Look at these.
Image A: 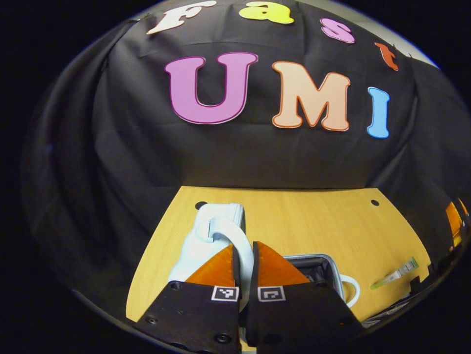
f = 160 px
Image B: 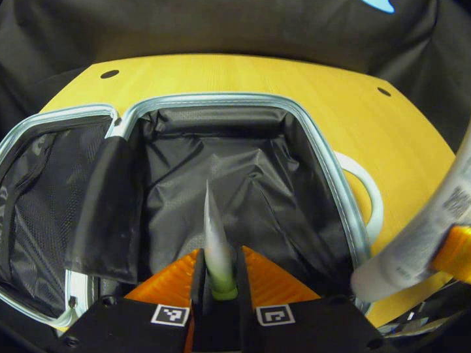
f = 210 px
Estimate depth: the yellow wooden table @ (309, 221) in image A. 19.8in.
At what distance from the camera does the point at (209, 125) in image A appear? 20.7in.
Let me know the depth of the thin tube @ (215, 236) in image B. 5.1in.
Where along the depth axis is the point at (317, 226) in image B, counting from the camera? 8.1in.
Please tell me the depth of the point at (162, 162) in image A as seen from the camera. 24.9in.
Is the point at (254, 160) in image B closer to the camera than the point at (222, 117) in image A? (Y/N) Y.
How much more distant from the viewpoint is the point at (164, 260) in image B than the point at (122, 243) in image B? 1.2in.
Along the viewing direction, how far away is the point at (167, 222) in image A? 20.4in.
